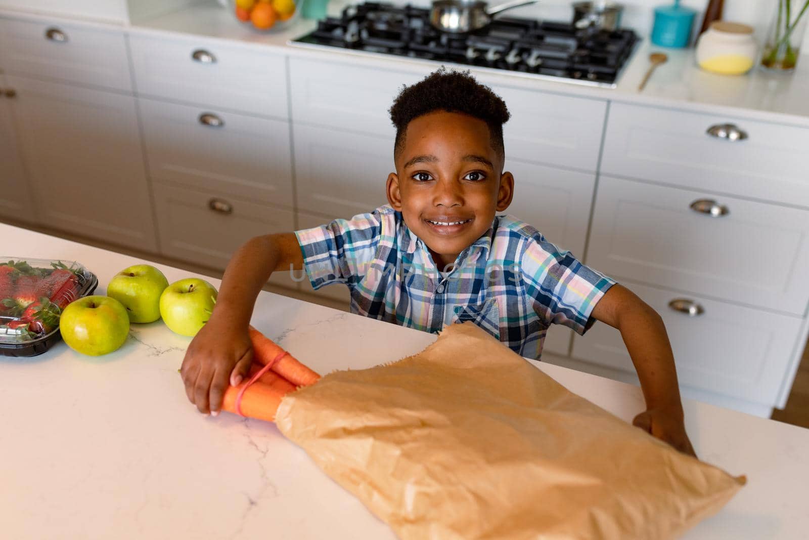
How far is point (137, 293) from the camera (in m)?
1.015
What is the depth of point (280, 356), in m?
0.885
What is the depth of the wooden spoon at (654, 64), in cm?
201.6
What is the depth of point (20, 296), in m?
0.970
